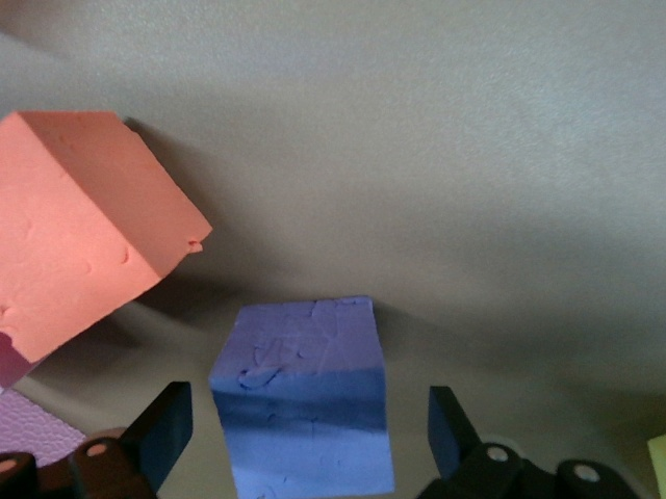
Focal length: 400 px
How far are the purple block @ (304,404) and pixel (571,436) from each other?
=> Best guess: 6.6 inches.
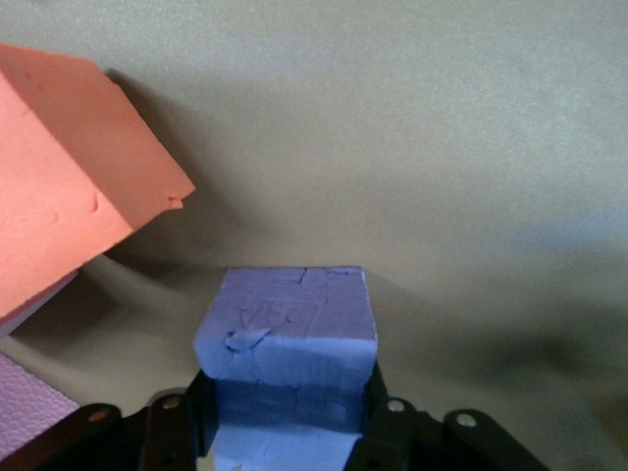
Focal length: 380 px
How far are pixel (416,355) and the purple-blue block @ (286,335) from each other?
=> Best guess: 3.6 inches.
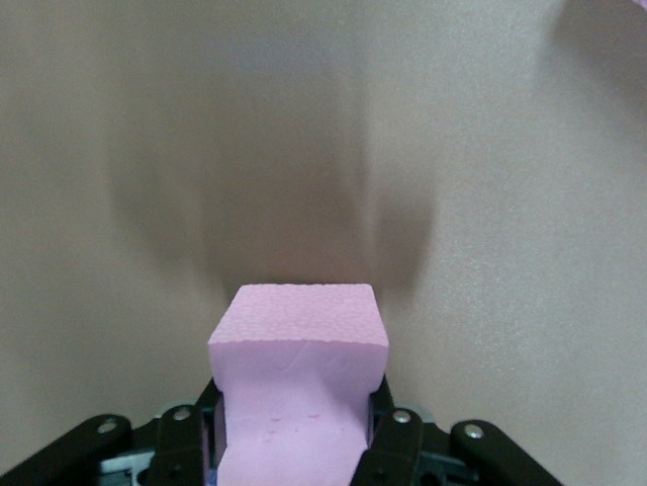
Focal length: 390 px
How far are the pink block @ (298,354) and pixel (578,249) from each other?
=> Best guess: 4.9 inches.
